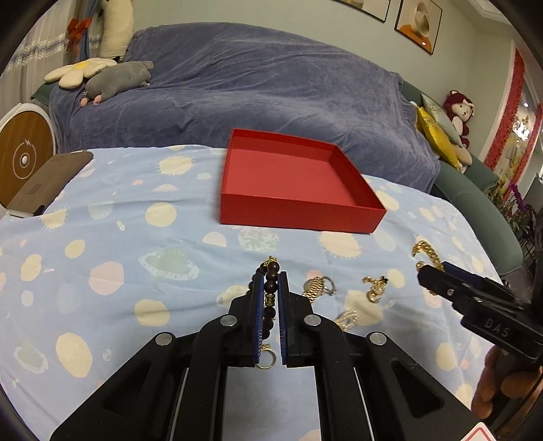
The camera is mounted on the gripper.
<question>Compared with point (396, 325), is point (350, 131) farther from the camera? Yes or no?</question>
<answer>Yes.</answer>
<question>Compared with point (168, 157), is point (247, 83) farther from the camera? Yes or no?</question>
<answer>Yes.</answer>
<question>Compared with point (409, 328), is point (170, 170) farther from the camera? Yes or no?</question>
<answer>Yes.</answer>
